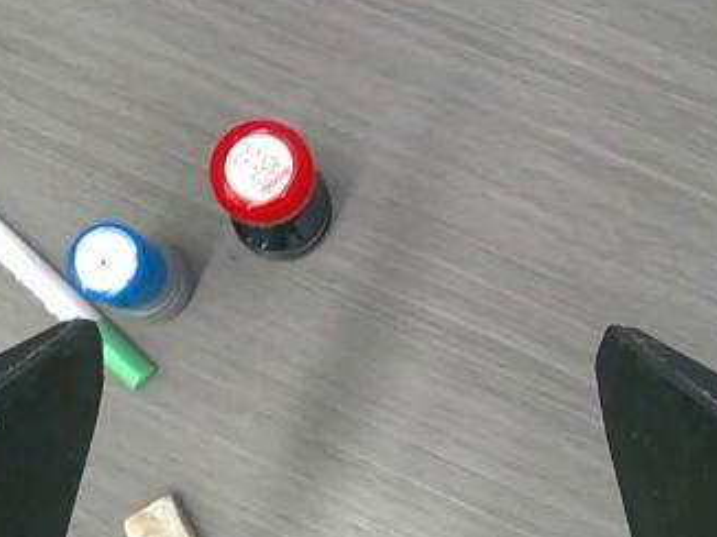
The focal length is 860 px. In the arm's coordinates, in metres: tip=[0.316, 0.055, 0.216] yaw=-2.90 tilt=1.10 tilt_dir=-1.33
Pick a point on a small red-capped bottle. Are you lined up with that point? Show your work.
Small red-capped bottle: pixel (267, 181)
Spot straight below the gripper: (358, 392)
Error right in the picture ≈ -0.030 m
Error up in the picture ≈ 0.065 m
Picture right, in the arm's axes = (cos(yaw), sin(yaw)) = (cos(-2.90), sin(-2.90)) = (-0.971, -0.239)
Picture up, in the arm's axes = (-sin(yaw), cos(yaw)) = (0.239, -0.971)
Move = error right * picture right + error up * picture up = -0.030 * (-0.971, -0.239) + 0.065 * (0.239, -0.971) = (0.045, -0.056) m
New position = tip + move = (0.316, 0.055) + (0.045, -0.056) = (0.361, -0.001) m
Distance to move = sqrt(0.045^2 + (-0.056)^2) = 0.072 m
Lined up (within 0.02 m)? 0.072 >= 0.02, so no
